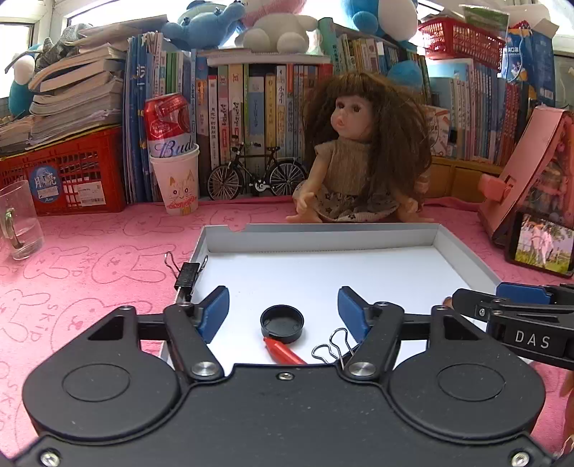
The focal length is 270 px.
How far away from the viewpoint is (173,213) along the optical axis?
0.392 meters

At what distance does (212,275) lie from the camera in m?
0.262

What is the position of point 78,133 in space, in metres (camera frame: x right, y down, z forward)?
(-0.343, -0.154, 0.325)

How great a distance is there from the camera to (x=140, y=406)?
0.041m

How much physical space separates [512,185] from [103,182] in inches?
26.96

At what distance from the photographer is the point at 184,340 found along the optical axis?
0.071 m

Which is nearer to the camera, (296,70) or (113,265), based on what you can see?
(113,265)

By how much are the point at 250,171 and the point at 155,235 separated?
19.6 cm

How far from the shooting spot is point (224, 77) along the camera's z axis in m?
0.393

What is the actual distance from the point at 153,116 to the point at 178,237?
0.170 meters

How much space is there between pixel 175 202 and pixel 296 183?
202 mm

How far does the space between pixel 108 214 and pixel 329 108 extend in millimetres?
404

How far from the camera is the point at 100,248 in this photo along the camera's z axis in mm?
298

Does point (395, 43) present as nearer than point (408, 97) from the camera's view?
No

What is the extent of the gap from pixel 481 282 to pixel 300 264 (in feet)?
0.683

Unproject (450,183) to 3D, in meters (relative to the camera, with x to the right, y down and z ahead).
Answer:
(0.336, -0.088, 0.468)

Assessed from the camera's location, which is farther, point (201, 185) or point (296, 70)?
point (201, 185)

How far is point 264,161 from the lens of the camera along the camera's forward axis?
17.97 inches

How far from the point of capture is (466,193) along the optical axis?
46.7cm

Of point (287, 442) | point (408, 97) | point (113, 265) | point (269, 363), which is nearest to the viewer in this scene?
point (287, 442)

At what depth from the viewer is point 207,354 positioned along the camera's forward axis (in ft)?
0.212

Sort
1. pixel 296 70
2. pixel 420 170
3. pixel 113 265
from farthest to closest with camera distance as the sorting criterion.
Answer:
1. pixel 296 70
2. pixel 420 170
3. pixel 113 265

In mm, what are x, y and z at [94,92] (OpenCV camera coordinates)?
(-306, -215, 307)
